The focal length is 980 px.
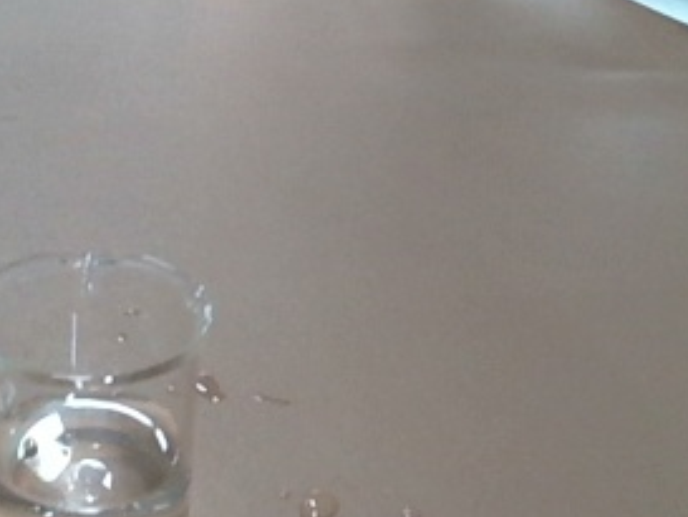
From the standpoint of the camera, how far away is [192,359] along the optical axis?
270mm

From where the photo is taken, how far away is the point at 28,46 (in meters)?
0.523

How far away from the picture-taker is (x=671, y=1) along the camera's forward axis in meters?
0.813

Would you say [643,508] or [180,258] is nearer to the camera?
[643,508]

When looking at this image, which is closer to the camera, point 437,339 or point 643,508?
point 643,508

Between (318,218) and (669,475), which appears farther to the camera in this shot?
(318,218)

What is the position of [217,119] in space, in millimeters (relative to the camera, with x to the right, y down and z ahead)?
(-60, -65, 455)

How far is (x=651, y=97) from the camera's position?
550 millimetres

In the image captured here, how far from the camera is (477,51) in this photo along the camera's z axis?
0.593 metres

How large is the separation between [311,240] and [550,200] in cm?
11.3

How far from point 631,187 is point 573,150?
0.041 meters

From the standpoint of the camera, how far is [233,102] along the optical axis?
18.81 inches

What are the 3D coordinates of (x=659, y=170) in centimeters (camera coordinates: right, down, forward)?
(13.7, -4.0, 45.9)

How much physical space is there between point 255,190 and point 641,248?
14.7 centimetres

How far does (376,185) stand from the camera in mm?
410

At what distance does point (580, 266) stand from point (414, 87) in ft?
0.620

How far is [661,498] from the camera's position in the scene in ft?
0.866
